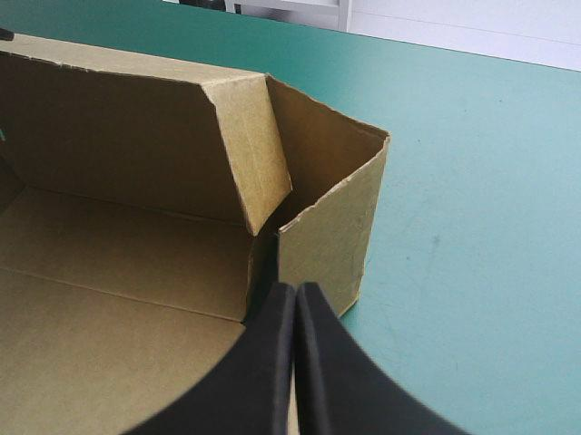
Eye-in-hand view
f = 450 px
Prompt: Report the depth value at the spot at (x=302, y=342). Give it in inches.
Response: I'd say 3.7 in.

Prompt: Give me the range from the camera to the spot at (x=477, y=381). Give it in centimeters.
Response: About 35.1 cm.

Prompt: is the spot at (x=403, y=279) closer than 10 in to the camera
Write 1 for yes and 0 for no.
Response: 0

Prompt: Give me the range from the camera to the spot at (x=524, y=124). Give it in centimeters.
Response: Depth: 55.4 cm.

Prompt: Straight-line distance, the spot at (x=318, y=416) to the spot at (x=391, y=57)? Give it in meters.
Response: I'd say 0.651 m.

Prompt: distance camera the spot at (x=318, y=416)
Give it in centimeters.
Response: 6.5 cm or so.

